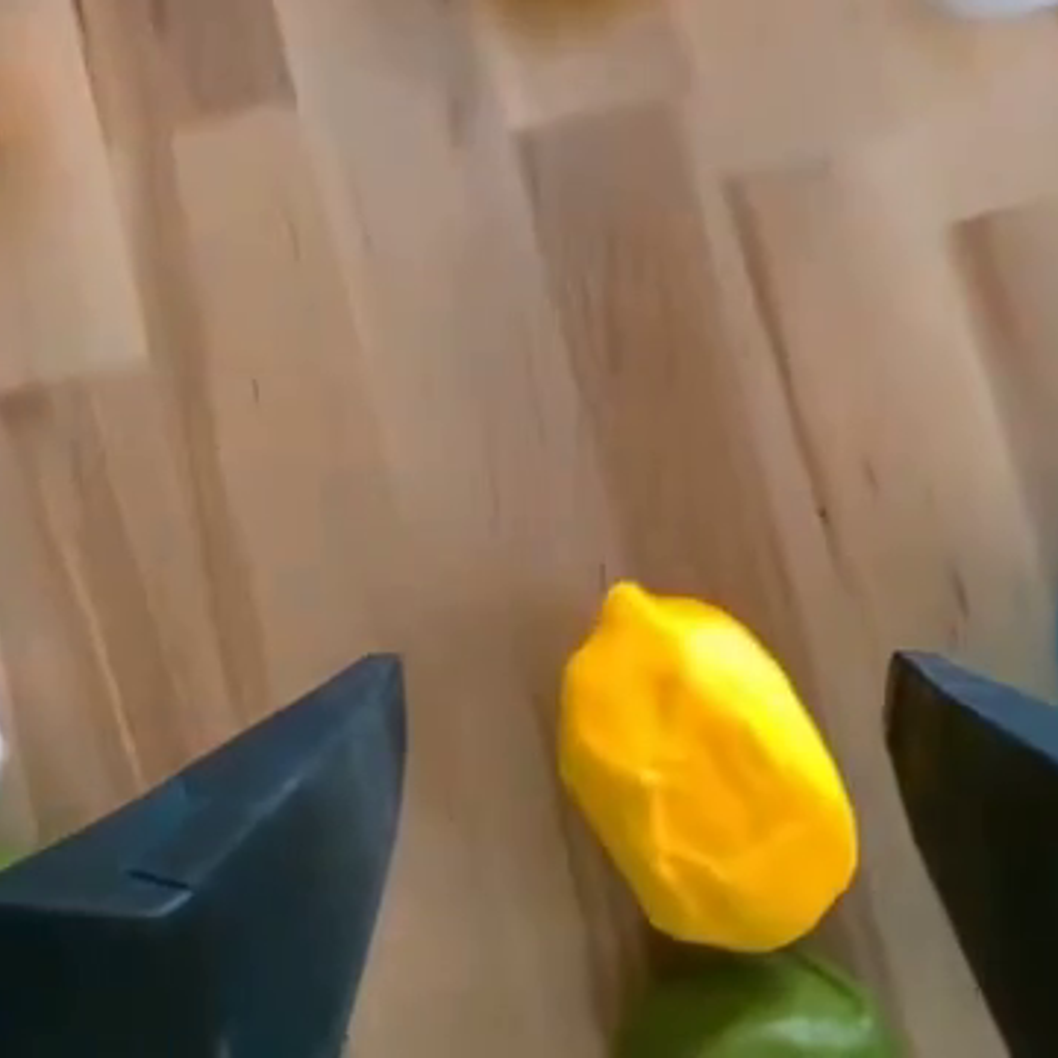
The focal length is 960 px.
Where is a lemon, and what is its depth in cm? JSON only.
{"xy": [703, 771], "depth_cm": 16.1}
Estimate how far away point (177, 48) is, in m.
0.211
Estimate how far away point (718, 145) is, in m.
0.216
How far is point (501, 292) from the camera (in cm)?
21.1
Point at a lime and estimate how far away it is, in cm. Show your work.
Location: (762, 1012)
Opposite edges: (633, 1003), (871, 1003)
Size in pixels = 871 − 633 = 238 px
Physical size ≈ 4.5 cm
Distance from the camera = focal length × physical size ÷ size in pixels = 960 × 4.5 ÷ 238 = 18.2 cm
